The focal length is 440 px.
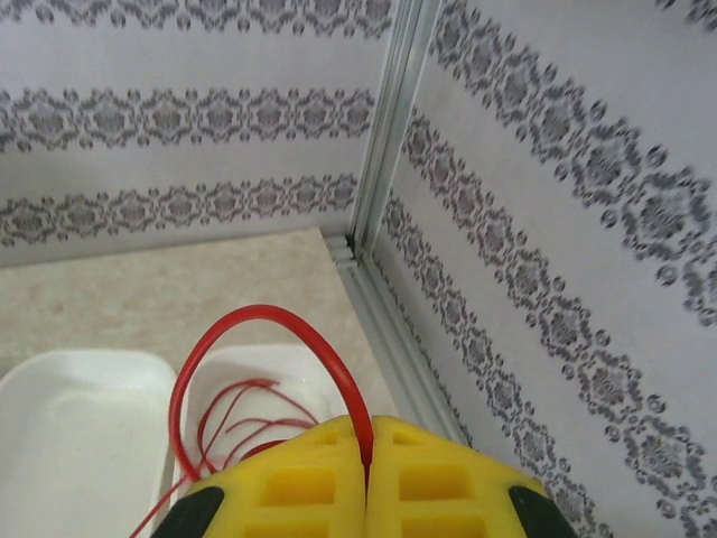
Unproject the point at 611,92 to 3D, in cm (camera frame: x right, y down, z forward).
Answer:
(18.2, -13.1, 31.4)

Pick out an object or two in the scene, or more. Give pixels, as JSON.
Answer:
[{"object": "red cable", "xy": [260, 313]}]

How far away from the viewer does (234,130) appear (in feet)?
1.80

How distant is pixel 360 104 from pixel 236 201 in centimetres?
21.8

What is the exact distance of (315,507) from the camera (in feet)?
0.19

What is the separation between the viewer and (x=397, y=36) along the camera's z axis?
1.711 feet

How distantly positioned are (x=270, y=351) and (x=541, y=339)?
283 mm

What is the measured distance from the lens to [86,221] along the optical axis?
1.860 feet

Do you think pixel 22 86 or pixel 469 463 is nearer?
pixel 469 463

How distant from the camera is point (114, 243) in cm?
60.6

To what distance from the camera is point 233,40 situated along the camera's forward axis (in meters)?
0.47

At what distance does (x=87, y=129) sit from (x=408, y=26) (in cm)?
38.2

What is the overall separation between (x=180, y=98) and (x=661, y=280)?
1.644ft

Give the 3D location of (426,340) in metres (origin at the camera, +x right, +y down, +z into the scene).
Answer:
(0.096, 0.095, 0.630)

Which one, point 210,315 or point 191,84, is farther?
point 210,315

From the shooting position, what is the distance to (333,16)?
0.49 m

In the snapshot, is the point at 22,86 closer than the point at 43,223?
Yes

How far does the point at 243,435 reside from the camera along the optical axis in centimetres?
47.9
